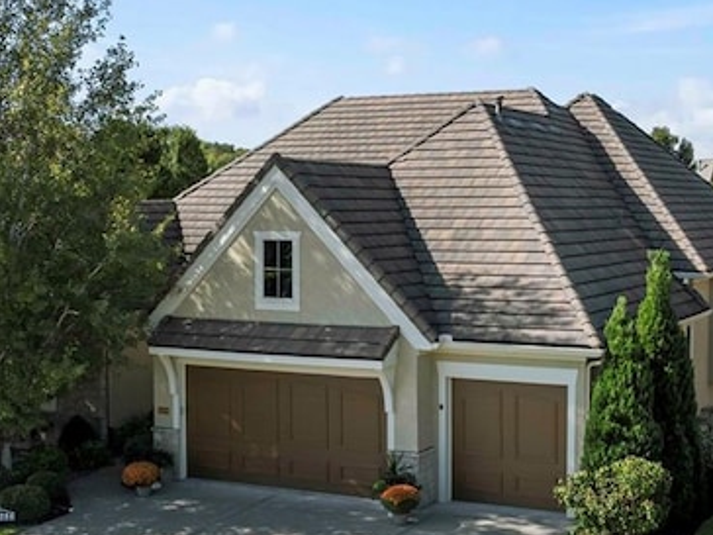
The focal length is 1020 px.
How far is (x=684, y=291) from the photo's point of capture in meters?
18.3

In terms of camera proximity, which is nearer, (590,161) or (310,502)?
(310,502)

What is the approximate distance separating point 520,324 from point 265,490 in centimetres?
520

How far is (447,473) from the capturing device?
1573 centimetres

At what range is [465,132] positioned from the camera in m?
18.7

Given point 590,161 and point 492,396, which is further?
point 590,161

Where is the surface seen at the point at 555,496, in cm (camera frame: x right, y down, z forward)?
(284, 328, 1439)

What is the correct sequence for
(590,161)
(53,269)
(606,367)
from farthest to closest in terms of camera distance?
(590,161) → (53,269) → (606,367)

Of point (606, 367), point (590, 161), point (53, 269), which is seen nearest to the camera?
point (606, 367)

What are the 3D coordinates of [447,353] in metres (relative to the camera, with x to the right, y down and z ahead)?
(1.40, 1.32, 15.49)

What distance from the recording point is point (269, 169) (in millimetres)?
16177

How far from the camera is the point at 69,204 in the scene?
1585cm

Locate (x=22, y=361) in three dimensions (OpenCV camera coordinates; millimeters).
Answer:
(-5028, 1424, 15819)

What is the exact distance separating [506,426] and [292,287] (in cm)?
405

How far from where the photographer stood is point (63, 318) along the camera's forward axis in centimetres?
1624

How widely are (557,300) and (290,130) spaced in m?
10.1

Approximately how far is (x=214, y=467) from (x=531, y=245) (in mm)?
6575

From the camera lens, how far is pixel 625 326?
1362 cm

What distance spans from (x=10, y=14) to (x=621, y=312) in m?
10.3

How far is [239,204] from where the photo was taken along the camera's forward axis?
16.5m

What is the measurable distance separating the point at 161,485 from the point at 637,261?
906cm

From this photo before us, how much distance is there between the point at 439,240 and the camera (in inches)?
660
